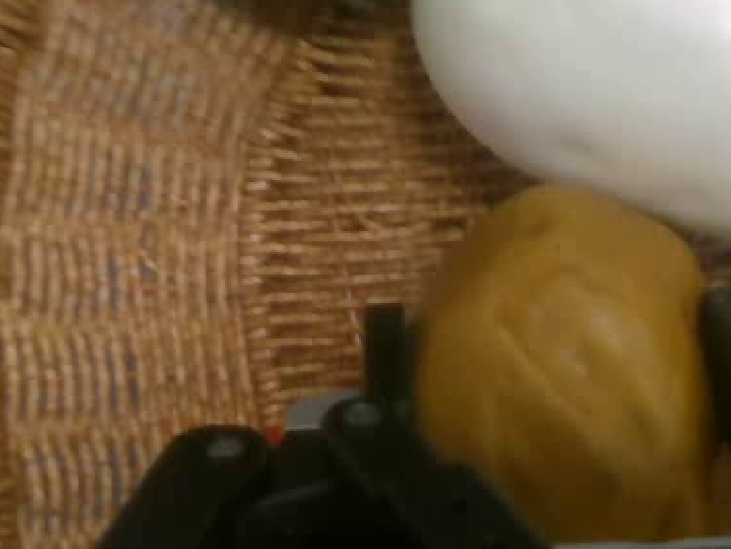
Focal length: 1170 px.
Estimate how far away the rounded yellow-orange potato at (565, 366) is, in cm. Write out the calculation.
Actual size ≈ 4.1 cm
Endpoints: (416, 381), (701, 354)
Size in pixels = √((701 − 416)² + (381 − 354)²) = 286 px
Distance = focal length × actual size / size in pixels = 1170 × 4.1 / 286 = 16.8 cm
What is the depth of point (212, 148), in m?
0.29
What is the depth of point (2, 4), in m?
0.25
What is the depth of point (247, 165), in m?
0.29
